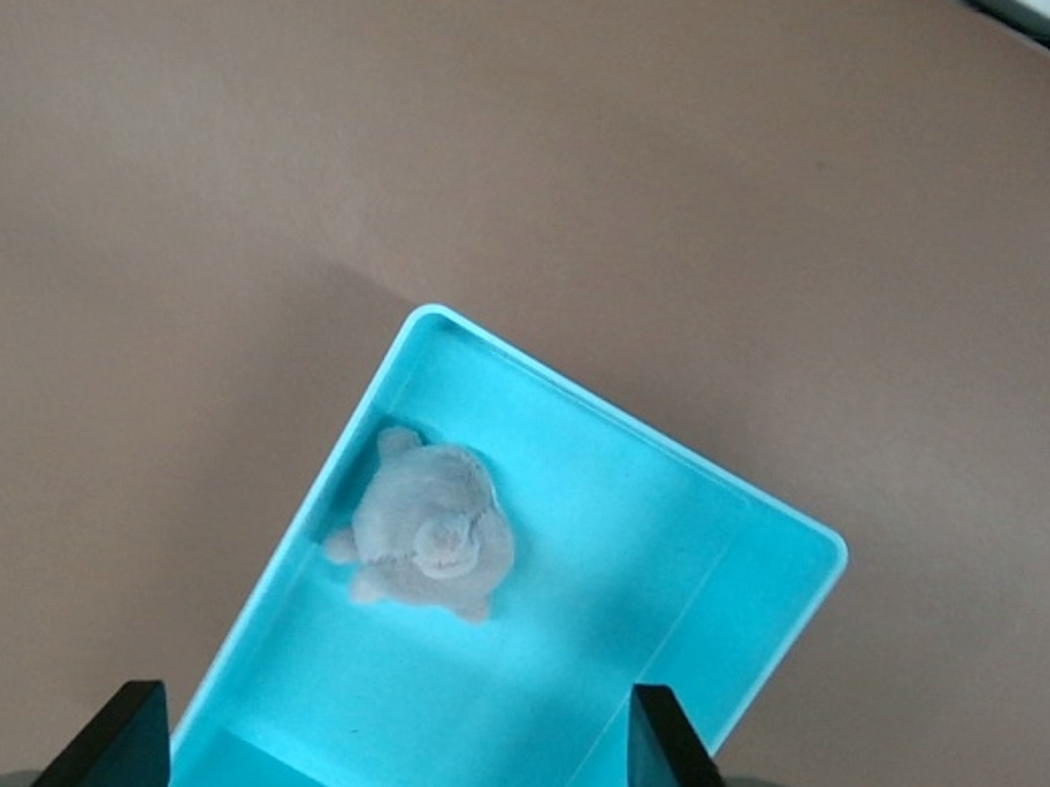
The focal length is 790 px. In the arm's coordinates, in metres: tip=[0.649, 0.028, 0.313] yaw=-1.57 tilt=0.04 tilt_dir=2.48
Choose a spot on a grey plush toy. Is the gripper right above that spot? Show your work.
Grey plush toy: pixel (429, 541)
Where the gripper would land: (441, 493)
Offset right in the picture ~ -0.005 m
Offset up in the picture ~ -0.020 m
Picture right, in the arm's axes = (cos(yaw), sin(yaw)) = (cos(-1.57), sin(-1.57)) = (0.001, -1.000)
Picture up, in the arm's axes = (-sin(yaw), cos(yaw)) = (1.000, 0.001)
Move = offset right * picture right + offset up * picture up = -0.005 * (0.001, -1.000) + (-0.020) * (1.000, 0.001) = (-0.020, 0.005) m
New position = tip + move = (0.649, 0.028) + (-0.020, 0.005) = (0.629, 0.033) m
Distance to move = sqrt((-0.020)**2 + 0.005**2) = 0.021 m
Lined up (within 0.02 m)? 0.021 >= 0.02, so no
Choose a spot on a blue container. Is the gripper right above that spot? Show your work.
Blue container: pixel (385, 757)
Where the gripper would land: (441, 493)
Offset right in the picture ~ -0.043 m
Offset up in the picture ~ -0.189 m
Picture right, in the arm's axes = (cos(yaw), sin(yaw)) = (cos(-1.57), sin(-1.57)) = (0.001, -1.000)
Picture up, in the arm's axes = (-sin(yaw), cos(yaw)) = (1.000, 0.001)
Move = offset right * picture right + offset up * picture up = -0.043 * (0.001, -1.000) + (-0.189) * (1.000, 0.001) = (-0.189, 0.043) m
New position = tip + move = (0.649, 0.028) + (-0.189, 0.043) = (0.460, 0.071) m
Distance to move = sqrt((-0.189)**2 + 0.043**2) = 0.194 m
Lined up (within 0.02 m)? 0.194 >= 0.02, so no
